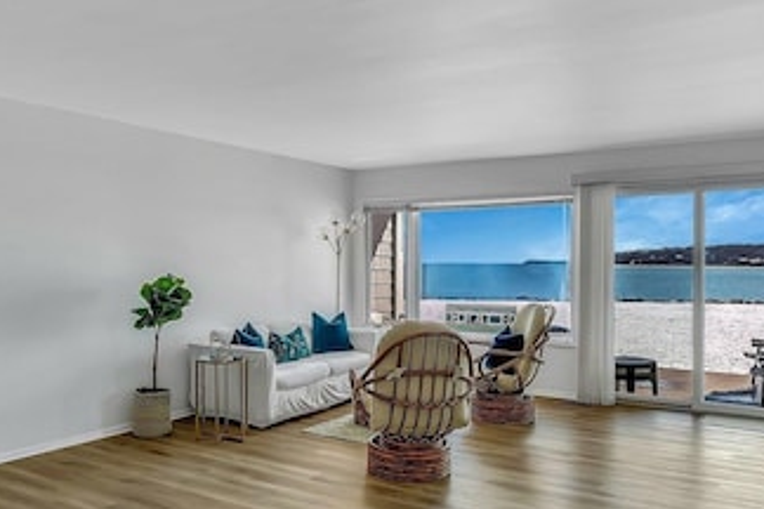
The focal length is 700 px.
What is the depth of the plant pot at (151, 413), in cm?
550.0
